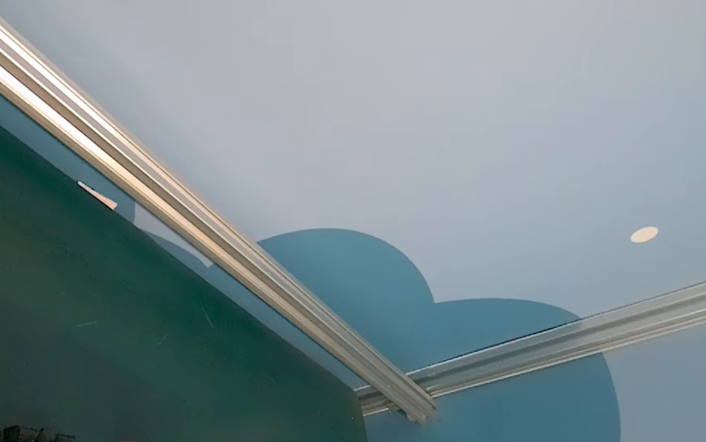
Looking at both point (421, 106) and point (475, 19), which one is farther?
point (421, 106)

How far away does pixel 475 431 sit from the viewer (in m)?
0.84

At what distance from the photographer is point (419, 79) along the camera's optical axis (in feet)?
1.60

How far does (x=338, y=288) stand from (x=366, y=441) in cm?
28.1

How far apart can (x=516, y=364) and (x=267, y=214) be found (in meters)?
0.45

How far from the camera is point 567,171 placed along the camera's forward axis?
604 mm

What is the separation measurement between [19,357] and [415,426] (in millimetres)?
656

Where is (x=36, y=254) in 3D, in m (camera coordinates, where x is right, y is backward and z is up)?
(-0.251, -0.390, -0.024)

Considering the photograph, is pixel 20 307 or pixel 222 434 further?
pixel 222 434

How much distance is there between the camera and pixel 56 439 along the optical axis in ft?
1.03

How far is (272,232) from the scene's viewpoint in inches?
23.51

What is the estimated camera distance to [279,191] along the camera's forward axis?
1.808 ft

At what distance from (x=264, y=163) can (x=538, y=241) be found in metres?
0.32

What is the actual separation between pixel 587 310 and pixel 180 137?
22.68 inches

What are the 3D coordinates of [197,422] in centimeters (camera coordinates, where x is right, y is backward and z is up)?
(-14.7, -50.0, -18.2)

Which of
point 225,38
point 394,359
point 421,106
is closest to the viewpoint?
point 225,38

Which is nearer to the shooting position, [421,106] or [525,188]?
[421,106]

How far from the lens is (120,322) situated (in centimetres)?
45.4

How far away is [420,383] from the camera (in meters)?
0.88

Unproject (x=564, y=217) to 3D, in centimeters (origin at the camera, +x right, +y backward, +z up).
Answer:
(20.0, -65.9, -0.1)

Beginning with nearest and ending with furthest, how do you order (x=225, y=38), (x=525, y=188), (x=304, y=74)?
(x=225, y=38) < (x=304, y=74) < (x=525, y=188)

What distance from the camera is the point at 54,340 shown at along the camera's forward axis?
1.233ft

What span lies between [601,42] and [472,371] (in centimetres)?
49.0
